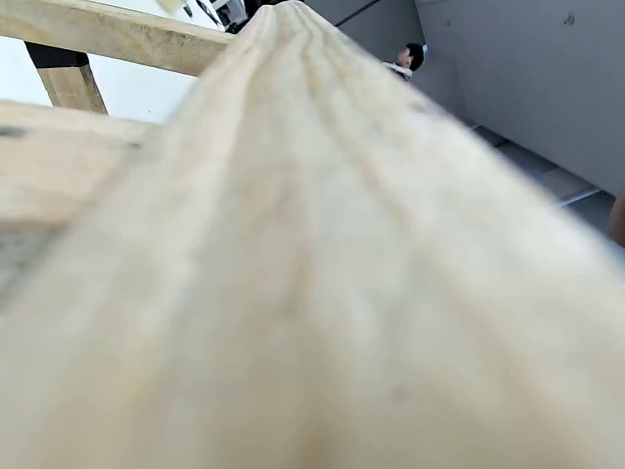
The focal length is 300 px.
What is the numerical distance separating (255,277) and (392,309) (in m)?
0.034

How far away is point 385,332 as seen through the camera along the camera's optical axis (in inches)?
2.59

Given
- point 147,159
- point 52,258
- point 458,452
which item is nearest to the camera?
point 458,452

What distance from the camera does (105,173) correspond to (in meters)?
0.087

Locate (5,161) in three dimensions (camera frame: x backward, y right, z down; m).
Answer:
(-0.078, -0.079, -0.019)

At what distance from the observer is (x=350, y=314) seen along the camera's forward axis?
0.225ft

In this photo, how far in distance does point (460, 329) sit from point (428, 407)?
0.022 meters

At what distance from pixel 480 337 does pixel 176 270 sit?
0.233 ft

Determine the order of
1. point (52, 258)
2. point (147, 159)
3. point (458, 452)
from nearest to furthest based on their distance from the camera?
point (458, 452) → point (52, 258) → point (147, 159)

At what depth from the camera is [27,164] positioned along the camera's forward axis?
0.080 metres

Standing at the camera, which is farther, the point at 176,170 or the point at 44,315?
the point at 176,170

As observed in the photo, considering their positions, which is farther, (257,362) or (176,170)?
(176,170)

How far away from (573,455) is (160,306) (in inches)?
3.22

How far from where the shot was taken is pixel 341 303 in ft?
0.230

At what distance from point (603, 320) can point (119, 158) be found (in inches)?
5.41

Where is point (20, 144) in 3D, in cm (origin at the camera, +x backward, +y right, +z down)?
(-8.3, -7.9, -2.4)

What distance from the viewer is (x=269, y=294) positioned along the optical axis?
0.071 m

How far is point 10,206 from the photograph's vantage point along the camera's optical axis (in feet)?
0.237

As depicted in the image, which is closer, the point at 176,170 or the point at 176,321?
the point at 176,321

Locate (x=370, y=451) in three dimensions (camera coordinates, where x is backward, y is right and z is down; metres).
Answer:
(-0.049, 0.010, 0.036)

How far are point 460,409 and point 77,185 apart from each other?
10.3cm

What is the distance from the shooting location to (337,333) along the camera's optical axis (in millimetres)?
65

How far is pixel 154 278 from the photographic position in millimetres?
68
